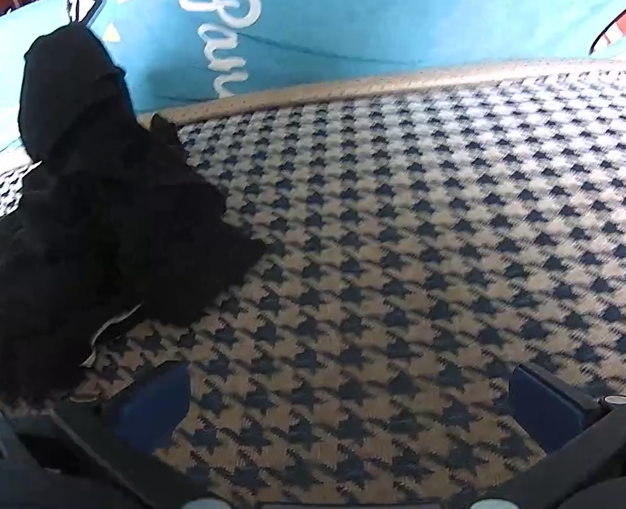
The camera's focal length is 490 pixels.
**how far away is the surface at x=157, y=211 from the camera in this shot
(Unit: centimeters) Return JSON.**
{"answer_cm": 27.8}

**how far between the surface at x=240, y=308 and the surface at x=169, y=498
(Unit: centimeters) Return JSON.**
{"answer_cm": 23.4}

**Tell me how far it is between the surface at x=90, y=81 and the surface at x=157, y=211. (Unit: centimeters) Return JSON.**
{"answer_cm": 9.2}

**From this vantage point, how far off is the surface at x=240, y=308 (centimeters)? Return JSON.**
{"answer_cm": 29.4}

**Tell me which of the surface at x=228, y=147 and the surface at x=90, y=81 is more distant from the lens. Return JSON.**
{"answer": "surface at x=228, y=147"}

